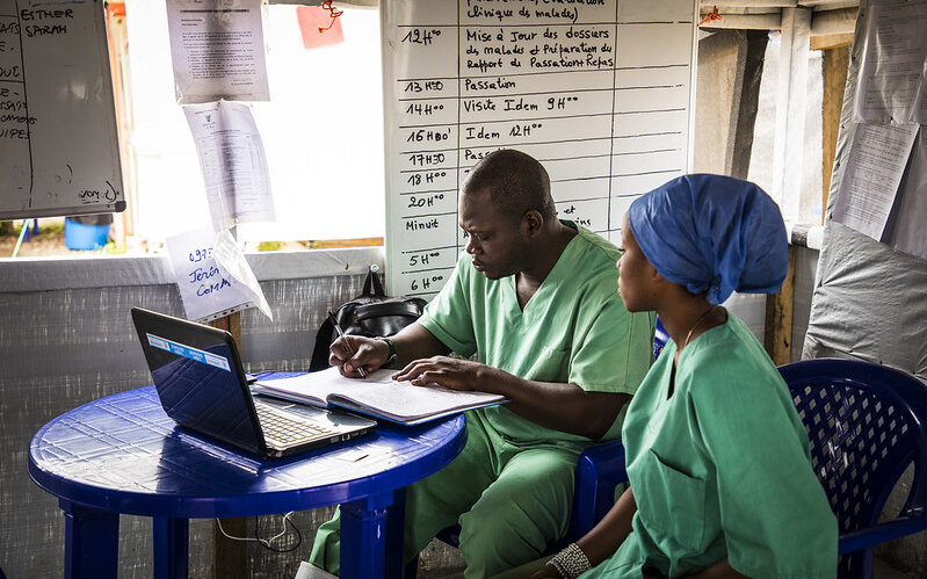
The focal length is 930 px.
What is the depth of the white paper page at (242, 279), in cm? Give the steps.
Edge pixels: (229, 229), (270, 320)
Actual span ≈ 32.4 cm
Span in the image = √((270 - 229)² + (320 - 229)²) = 100 px
Depth = focal length · actual span / span in the image = 930 · 32.4 / 100 = 301.3 cm
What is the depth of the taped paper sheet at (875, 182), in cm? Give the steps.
Edge pixels: (888, 124), (853, 230)
Actual span ≈ 37.5 cm
Span in the image = √((888 - 853)² + (230 - 124)²) = 112 px
Depth = focal length · actual span / span in the image = 930 · 37.5 / 112 = 311.4 cm
